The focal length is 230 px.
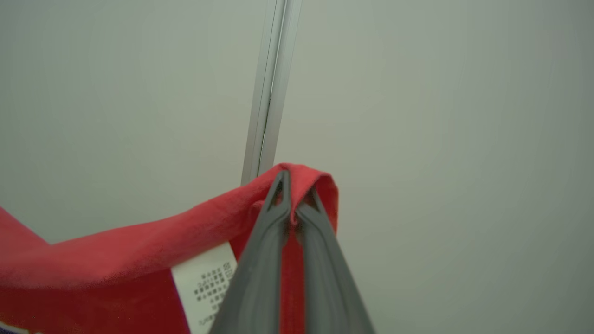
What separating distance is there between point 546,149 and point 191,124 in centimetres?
79.5

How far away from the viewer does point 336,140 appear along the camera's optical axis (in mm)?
519

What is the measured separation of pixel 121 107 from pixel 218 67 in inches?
9.97

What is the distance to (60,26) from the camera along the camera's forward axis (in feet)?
1.662

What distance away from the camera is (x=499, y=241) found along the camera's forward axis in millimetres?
521

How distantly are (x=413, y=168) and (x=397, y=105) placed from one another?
14.7 centimetres

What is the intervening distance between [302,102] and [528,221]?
0.596m

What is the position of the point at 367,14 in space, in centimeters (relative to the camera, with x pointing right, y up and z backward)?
(15.1, 31.7, -47.2)

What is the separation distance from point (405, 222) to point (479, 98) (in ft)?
1.029

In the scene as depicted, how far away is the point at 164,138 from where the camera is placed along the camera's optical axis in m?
0.538

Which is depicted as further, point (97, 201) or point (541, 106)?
point (97, 201)

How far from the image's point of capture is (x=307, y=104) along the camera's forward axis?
1.682 feet

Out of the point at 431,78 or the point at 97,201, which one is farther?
the point at 97,201

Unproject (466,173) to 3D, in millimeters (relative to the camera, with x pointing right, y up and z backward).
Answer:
(382, -20, -502)

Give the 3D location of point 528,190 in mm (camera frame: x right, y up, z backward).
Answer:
(526, -60, -491)

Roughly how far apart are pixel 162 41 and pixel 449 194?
744 millimetres

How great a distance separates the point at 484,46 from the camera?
45.0 cm

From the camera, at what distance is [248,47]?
1.661 feet

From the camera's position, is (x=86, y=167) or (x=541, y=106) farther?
(x=86, y=167)

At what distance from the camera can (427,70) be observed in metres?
0.473

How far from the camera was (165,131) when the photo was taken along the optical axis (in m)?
0.535
